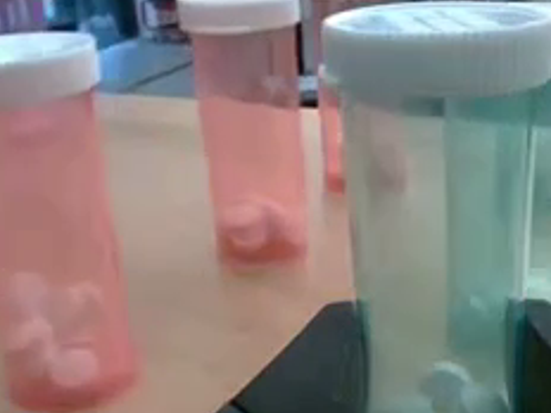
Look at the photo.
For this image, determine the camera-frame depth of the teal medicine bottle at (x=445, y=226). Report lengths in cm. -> ~8.6 cm
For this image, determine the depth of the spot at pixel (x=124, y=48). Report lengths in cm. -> ~511.4 cm
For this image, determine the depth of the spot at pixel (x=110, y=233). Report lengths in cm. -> ~14.1 cm
